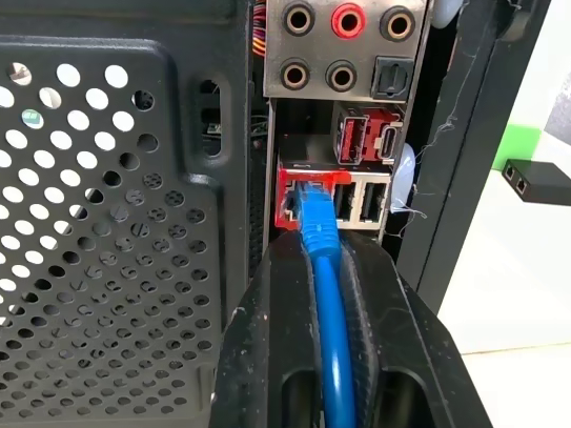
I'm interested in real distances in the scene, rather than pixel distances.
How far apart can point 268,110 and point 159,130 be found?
2.9 cm

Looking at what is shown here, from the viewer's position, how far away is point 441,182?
0.394ft

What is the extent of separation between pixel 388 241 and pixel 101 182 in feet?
0.287

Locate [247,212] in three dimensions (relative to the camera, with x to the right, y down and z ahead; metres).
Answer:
(-0.011, 0.000, 0.119)

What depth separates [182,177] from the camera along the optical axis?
110 mm

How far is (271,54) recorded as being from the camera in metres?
0.098

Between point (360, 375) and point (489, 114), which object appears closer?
point (360, 375)

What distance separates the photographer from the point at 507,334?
9.54 inches

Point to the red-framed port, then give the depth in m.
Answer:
(290, 201), 0.124 m

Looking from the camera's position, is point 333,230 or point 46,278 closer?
point 333,230

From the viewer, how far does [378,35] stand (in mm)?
99

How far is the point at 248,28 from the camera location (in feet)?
0.305

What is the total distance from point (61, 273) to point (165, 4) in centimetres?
8.6

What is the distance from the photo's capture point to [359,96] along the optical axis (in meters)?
0.107

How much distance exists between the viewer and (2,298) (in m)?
0.127

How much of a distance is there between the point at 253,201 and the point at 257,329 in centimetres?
6.3

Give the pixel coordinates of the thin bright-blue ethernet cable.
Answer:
(333, 344)

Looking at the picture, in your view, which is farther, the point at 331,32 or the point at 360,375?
the point at 331,32

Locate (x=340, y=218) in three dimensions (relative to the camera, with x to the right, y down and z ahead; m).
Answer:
(0.017, 0.001, 0.129)
